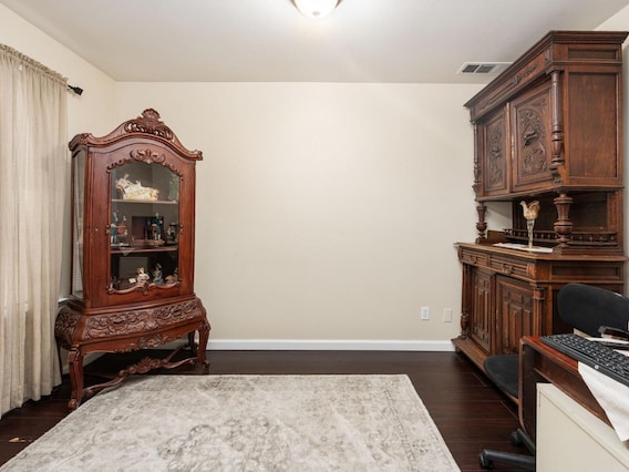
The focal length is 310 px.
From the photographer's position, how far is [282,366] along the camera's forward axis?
2.70 metres

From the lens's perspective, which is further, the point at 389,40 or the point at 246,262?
the point at 246,262

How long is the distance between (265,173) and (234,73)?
36.3 inches

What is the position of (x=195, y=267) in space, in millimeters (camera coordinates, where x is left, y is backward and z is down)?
(1145, -3086, 306)

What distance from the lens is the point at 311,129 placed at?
302cm

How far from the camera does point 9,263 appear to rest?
2.02 m

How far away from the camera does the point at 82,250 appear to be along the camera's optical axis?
89.7 inches

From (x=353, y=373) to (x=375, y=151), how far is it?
2012 millimetres

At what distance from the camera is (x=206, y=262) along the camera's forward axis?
3089 mm

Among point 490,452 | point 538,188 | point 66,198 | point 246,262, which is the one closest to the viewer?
point 490,452

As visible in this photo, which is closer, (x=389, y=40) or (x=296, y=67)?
(x=389, y=40)

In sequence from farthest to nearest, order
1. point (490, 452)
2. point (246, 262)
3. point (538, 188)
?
point (246, 262)
point (538, 188)
point (490, 452)

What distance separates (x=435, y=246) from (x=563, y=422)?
1992 millimetres

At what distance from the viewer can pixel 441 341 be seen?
9.78ft

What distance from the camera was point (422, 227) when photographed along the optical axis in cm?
299

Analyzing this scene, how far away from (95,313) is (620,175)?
3458mm

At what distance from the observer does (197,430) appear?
184cm

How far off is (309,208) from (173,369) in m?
1.81

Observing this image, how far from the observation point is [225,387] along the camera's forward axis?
233 cm

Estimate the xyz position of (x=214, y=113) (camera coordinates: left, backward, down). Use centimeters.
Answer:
(96, -306, -118)

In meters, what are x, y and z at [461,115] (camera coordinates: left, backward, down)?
(-1.42, -2.94, -1.16)

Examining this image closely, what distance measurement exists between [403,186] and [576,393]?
2.15 m

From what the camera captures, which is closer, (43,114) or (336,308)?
(43,114)
